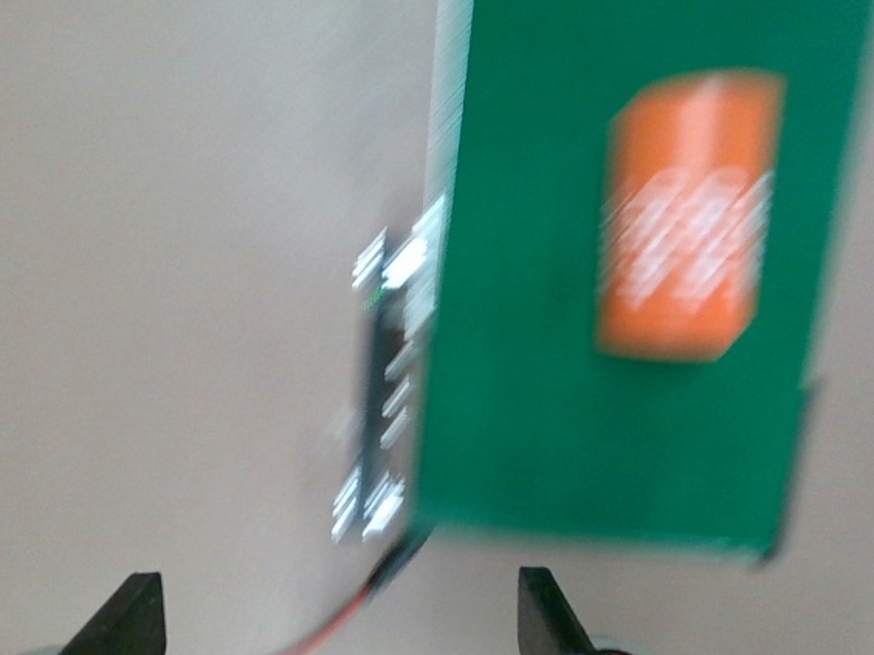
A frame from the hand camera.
What's the orange cylinder at (696, 137)'s width? Answer in a sentence.
To fit around the orange cylinder at (696, 137), the fingers should spread 5.9cm.
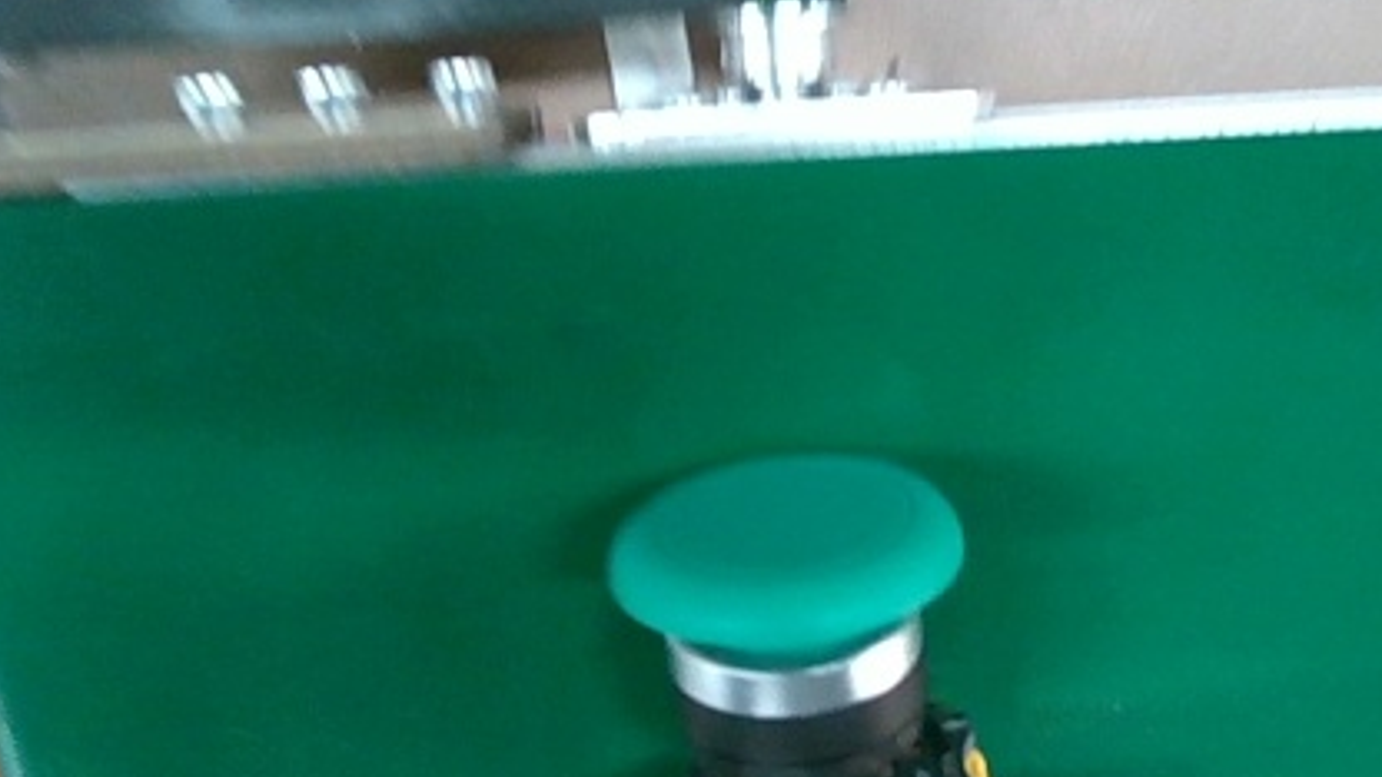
What's the green-capped button at (779, 559)'s width? Answer in a sentence.
To fit around the green-capped button at (779, 559), the fingers should spread 4.0cm.
